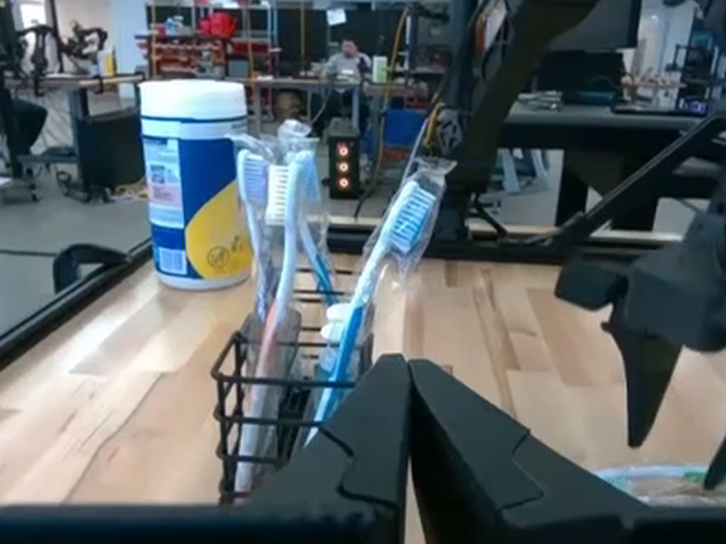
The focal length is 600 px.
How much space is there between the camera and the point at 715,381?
0.367 meters

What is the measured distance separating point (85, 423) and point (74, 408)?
1.6 centimetres

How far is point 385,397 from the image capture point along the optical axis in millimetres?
86

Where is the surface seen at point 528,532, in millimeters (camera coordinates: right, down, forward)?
(15, 24, 54)

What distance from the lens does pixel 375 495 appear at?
0.059 metres

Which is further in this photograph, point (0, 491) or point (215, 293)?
point (215, 293)

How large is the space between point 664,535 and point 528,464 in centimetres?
3.2

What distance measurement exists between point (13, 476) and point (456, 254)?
0.381 meters

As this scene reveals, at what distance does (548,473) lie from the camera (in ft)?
0.211

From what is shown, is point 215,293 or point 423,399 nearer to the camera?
point 423,399

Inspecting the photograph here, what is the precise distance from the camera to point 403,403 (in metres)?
0.085

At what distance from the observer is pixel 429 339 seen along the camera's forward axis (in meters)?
0.401

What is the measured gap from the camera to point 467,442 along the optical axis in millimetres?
73

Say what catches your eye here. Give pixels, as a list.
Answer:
- small black wire caddy [283,399]

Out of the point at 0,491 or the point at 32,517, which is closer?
the point at 32,517

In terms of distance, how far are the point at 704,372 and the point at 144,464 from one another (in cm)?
33.6

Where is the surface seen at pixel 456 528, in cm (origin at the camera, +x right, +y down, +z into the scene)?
(1.2, 3.2, 7.5)

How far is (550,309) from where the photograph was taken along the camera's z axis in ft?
1.473
